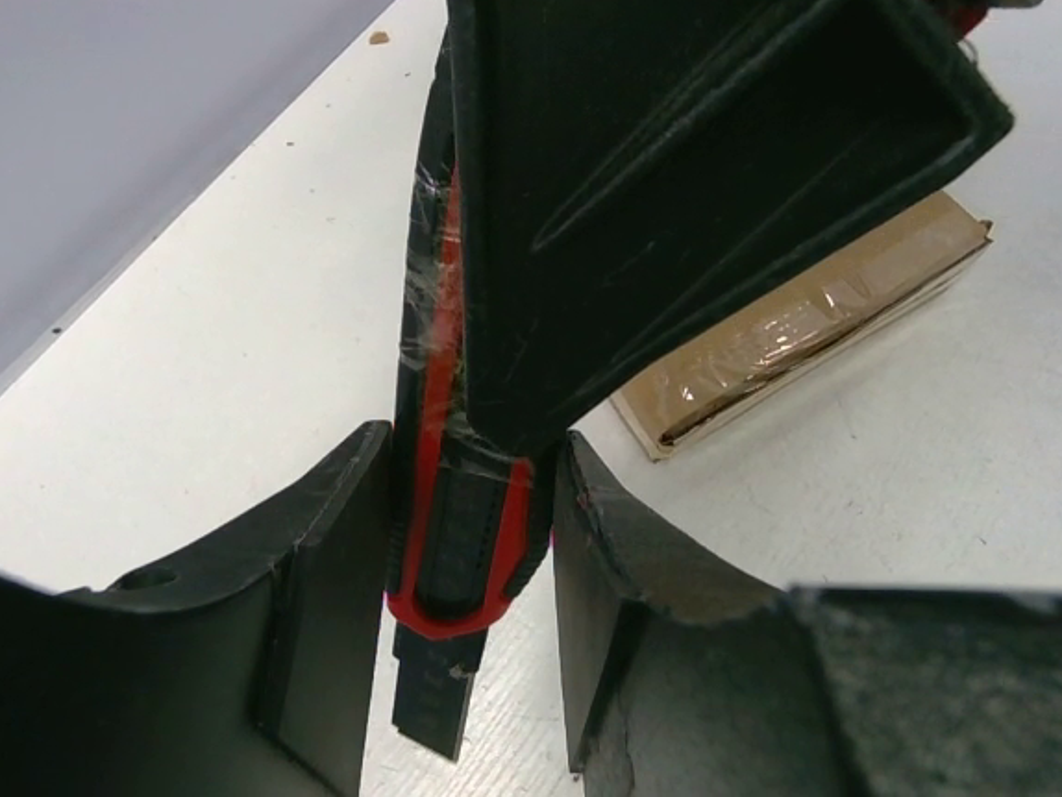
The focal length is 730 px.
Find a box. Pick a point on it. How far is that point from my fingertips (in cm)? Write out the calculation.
Where the fingertips would meet: pixel (471, 445), depth ≈ 14.9 cm
Box: pixel (900, 265), depth ≈ 32.9 cm
Forward = object depth − fingertip depth = 32.9 − 14.9 = 18.0 cm
Right of the fingertips ≈ 18.9 cm
Down from the fingertips ≈ -6.1 cm
Distance = √(forward² + right² + down²) = √(18.0² + 18.9² + (-6.1)²) = 26.8 cm
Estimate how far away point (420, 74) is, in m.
0.496
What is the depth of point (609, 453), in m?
0.368
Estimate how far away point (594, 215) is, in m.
0.092
